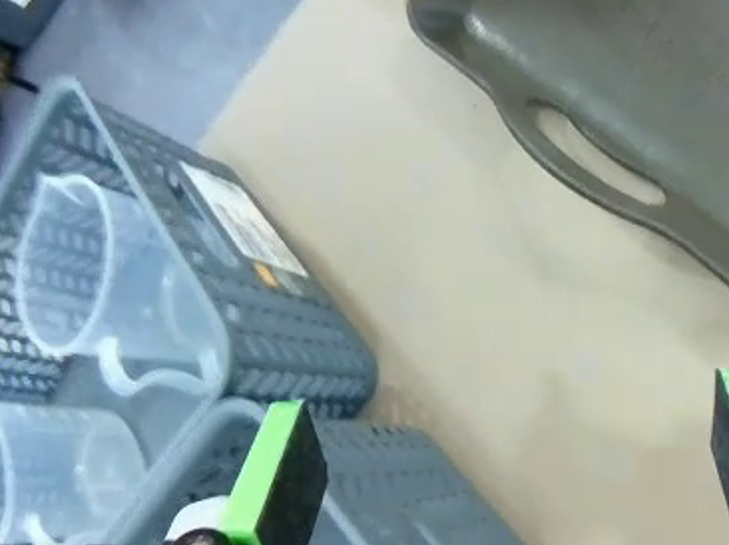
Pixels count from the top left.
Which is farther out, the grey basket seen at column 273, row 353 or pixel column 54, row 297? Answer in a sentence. Pixel column 54, row 297 is deeper.
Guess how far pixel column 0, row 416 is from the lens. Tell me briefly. 39.4 centimetres from the camera.
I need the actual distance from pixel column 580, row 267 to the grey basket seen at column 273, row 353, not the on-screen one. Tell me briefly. roughly 14.9 centimetres
